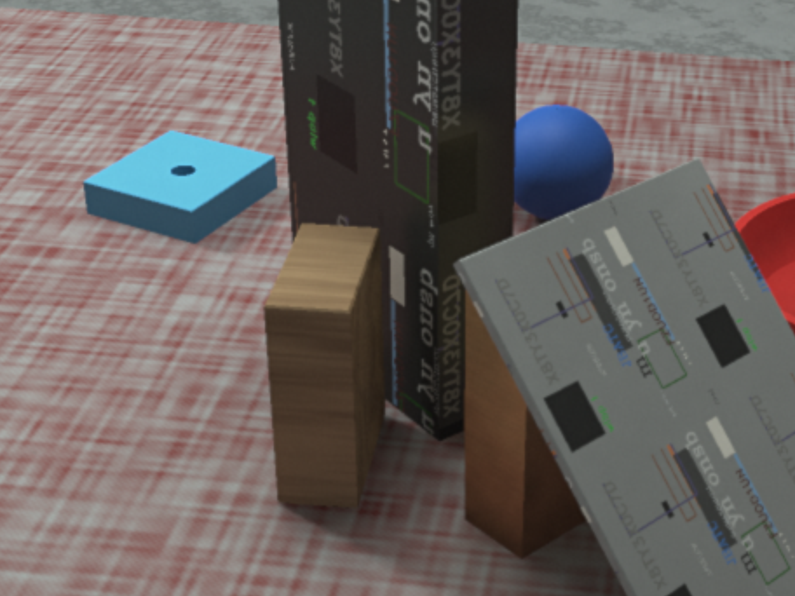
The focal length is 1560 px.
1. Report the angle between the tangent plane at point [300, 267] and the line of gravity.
90 degrees
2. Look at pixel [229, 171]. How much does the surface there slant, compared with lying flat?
0 degrees
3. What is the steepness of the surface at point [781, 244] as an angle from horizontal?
53 degrees
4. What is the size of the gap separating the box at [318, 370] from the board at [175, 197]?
6.1 inches
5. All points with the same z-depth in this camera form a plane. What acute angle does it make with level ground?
59 degrees
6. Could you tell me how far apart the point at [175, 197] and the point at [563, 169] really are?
7.4 inches
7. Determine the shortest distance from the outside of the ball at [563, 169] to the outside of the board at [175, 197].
4.6 inches
